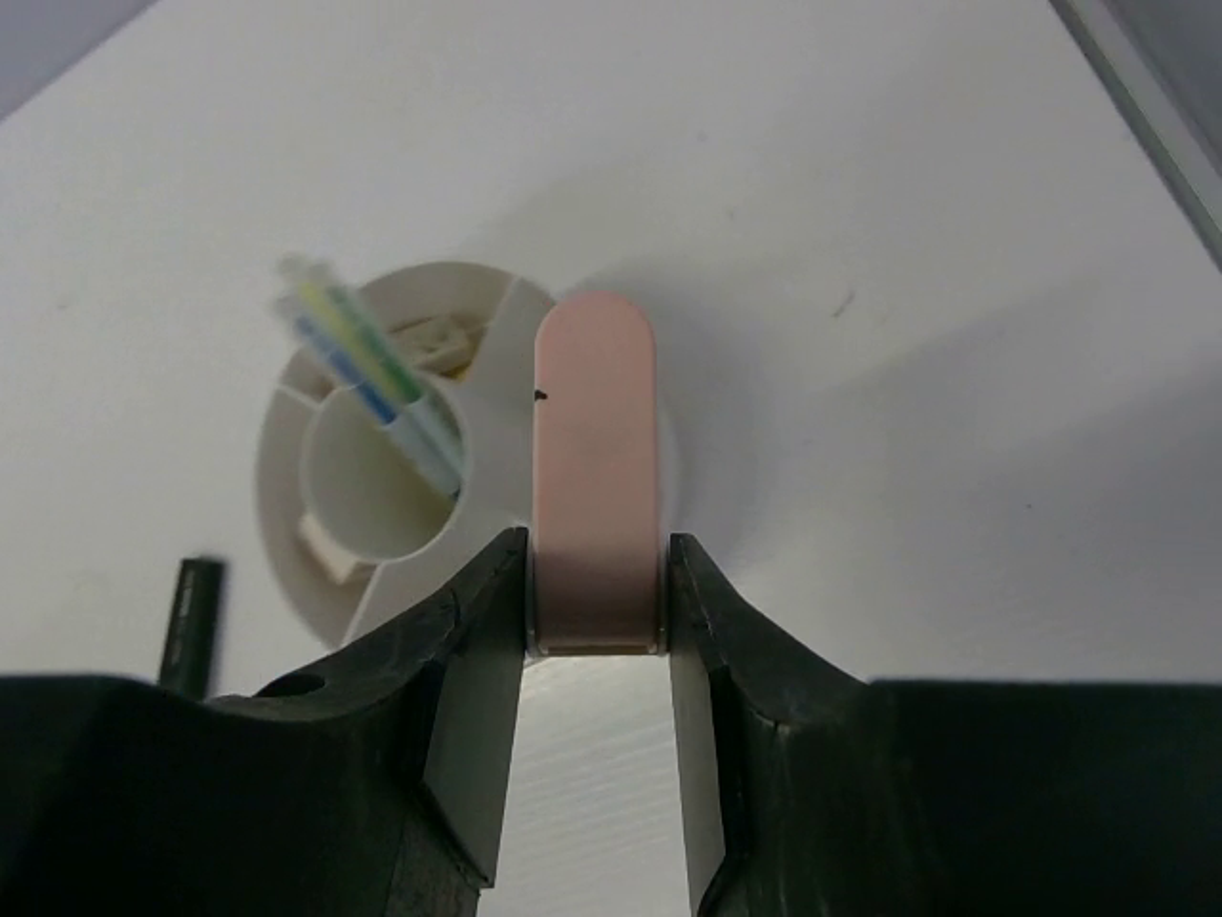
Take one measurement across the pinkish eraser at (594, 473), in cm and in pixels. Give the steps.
Real size ≈ 2.1 cm
Edges: (535, 473), (657, 473)
Size in pixels = 657 − 535 = 122 px
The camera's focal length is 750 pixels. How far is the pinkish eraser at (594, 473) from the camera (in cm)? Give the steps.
Depth = focal length × real size / size in pixels = 750 × 2.1 / 122 = 12.9 cm
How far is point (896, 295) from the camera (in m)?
0.305
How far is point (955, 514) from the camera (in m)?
0.290
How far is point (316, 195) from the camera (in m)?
0.399
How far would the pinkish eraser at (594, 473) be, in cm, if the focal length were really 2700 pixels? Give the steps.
Depth = focal length × real size / size in pixels = 2700 × 2.1 / 122 = 46.5 cm
